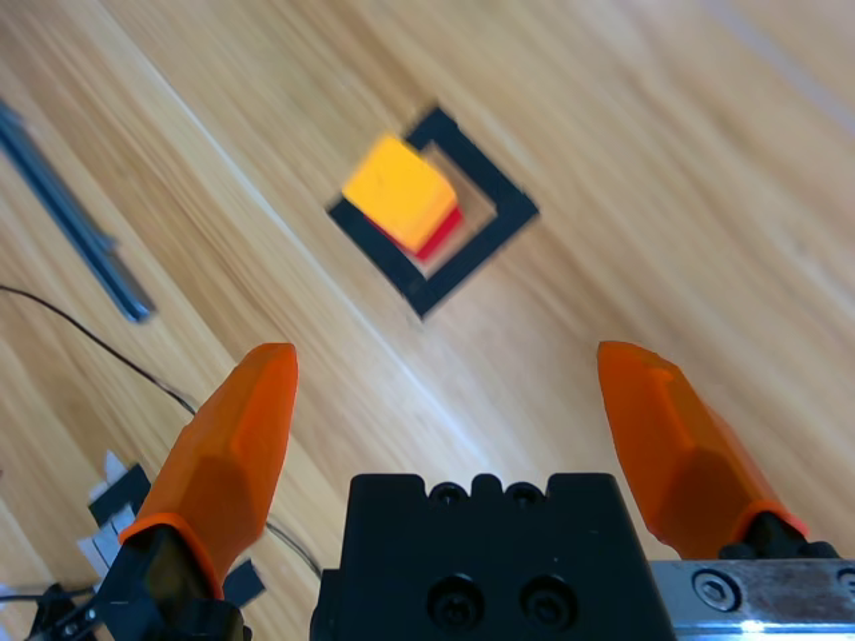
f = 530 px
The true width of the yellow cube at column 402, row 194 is 5.4 centimetres.
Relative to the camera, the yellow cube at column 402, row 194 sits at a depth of 26.6 centimetres.
